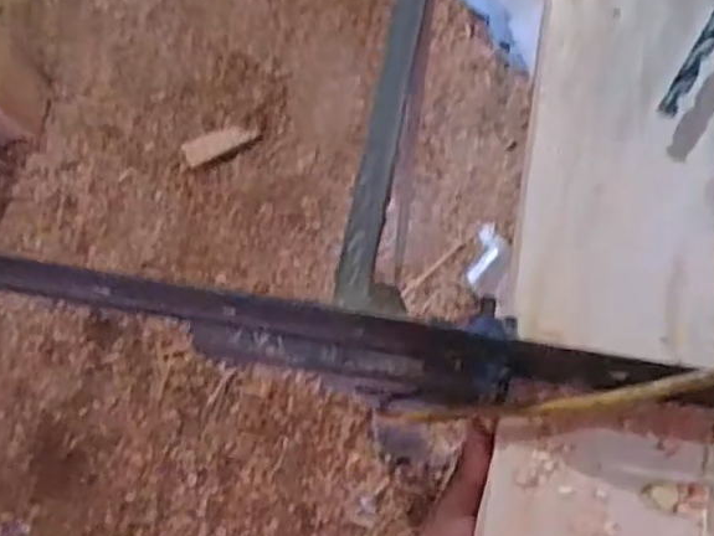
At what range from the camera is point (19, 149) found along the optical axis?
4.678 ft

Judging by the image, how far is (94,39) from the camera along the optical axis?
1524 mm

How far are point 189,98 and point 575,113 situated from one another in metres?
1.10

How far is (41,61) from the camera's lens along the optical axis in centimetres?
146.0

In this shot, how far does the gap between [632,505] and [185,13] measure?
1413 millimetres

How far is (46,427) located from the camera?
1.25 m

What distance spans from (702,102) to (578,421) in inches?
9.11

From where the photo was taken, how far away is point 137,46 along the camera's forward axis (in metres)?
1.55

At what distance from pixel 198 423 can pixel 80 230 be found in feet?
1.35

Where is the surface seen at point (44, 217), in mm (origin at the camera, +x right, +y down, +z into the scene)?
(-554, -88, 1387)

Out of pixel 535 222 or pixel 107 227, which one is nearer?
pixel 535 222

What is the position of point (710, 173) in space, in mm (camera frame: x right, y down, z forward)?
(228, -61, 504)

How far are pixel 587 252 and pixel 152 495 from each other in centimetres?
93.9

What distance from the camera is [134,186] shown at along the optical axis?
55.81 inches

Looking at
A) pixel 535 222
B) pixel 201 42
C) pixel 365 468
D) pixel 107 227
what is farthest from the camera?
pixel 201 42

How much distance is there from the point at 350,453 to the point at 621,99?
0.84 meters

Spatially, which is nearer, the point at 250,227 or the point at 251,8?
the point at 250,227

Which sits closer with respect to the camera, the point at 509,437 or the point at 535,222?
the point at 509,437

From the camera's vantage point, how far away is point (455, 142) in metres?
1.41

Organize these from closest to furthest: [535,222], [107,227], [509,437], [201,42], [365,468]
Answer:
[509,437]
[535,222]
[365,468]
[107,227]
[201,42]

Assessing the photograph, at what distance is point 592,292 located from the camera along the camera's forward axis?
48.3 centimetres

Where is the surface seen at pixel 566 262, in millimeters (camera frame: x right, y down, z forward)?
(132, -3, 490)

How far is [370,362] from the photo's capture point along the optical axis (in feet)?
1.66
